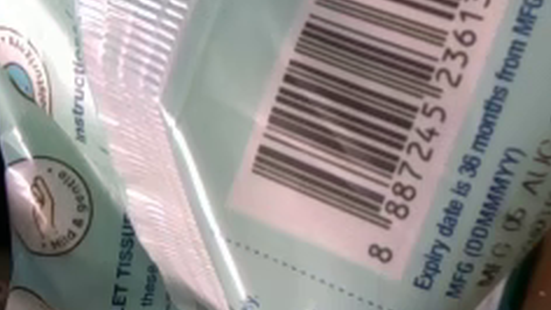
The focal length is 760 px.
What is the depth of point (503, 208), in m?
0.063
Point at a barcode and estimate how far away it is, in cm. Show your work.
Location: (405, 8)
Edges: (290, 40), (463, 110)
Size in the image = sqrt((463 - 290)^2 + (110 - 40)^2) = 187 px
Physical size: about 1.6 cm
Depth = focal length * physical size / size in the image = 760 * 1.6 / 187 = 6.5 cm
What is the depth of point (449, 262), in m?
0.065
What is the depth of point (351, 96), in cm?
6.4
